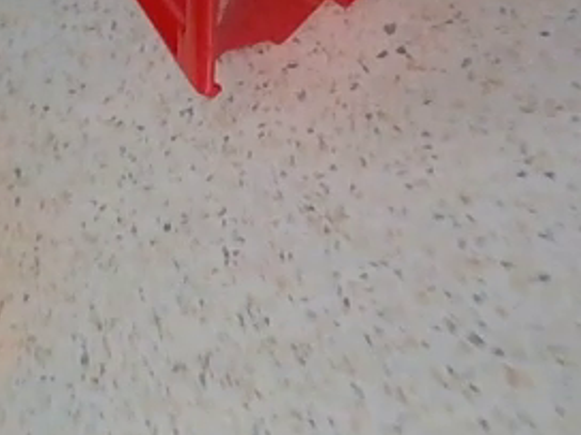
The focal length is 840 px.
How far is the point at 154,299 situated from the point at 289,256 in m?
0.058

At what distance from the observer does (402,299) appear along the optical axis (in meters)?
0.270

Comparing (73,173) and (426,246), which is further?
(73,173)

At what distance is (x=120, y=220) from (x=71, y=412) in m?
0.077

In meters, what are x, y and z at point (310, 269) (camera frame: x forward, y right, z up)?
(0.286, 0.007, -0.018)

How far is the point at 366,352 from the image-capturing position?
27.5cm

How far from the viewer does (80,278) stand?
33.2cm

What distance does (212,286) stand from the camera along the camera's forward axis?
11.95 inches

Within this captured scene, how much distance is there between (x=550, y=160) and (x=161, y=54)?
153 mm

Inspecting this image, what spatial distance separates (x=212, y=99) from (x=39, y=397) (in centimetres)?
13.8

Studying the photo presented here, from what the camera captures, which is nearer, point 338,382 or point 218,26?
point 218,26

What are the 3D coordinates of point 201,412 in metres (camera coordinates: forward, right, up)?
(0.302, -0.031, -0.069)

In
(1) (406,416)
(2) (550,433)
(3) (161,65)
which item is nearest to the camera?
(2) (550,433)

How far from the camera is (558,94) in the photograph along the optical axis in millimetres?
251

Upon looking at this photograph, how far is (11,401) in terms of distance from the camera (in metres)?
0.344

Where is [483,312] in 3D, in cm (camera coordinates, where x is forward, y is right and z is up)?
(25.8, 6.0, -2.9)

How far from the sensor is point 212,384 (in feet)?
0.988

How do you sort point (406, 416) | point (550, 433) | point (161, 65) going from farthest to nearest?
point (161, 65) → point (406, 416) → point (550, 433)

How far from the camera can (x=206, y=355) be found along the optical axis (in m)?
0.303

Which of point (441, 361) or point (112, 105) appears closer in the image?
point (441, 361)

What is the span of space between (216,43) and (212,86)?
17 millimetres

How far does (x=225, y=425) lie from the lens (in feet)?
0.977

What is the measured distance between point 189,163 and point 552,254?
135mm
